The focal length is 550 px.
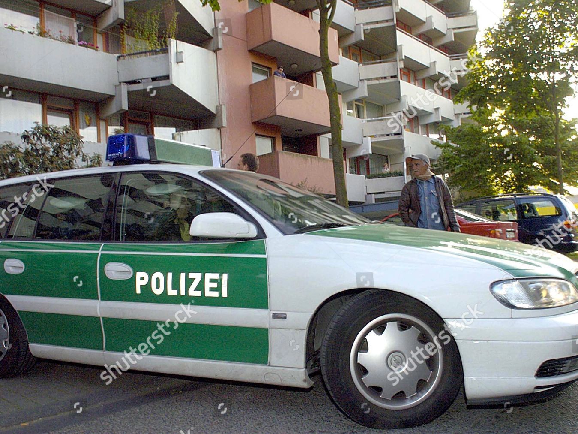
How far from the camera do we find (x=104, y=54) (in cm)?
1520

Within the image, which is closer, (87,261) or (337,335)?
(337,335)

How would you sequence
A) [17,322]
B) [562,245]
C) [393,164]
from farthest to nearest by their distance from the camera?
[393,164] → [562,245] → [17,322]

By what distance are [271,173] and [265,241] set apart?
15.0 metres

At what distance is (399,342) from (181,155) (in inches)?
108

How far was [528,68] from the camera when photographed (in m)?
16.7

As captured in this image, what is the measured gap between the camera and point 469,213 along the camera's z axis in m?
11.3

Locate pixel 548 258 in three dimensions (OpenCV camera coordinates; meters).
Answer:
(1.56, 0.25, 3.29)

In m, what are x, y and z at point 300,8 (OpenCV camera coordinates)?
(0.47, -8.36, 22.12)

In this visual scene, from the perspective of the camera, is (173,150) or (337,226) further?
(173,150)

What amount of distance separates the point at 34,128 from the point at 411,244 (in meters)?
9.79

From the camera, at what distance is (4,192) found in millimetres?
4641

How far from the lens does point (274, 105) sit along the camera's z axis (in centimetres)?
1840

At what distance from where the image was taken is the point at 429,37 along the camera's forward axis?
33293mm

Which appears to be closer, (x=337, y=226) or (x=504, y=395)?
(x=504, y=395)

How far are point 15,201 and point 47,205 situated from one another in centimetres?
40

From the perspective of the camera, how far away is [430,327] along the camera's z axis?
2911 millimetres

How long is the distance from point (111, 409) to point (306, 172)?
16.1m

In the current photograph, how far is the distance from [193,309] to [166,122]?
15.3 metres

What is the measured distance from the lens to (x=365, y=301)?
300cm

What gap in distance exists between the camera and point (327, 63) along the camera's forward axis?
9.92 metres

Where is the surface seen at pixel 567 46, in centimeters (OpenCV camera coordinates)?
(835, -510, 1645)

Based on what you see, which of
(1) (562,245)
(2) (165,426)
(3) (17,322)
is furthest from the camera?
(1) (562,245)
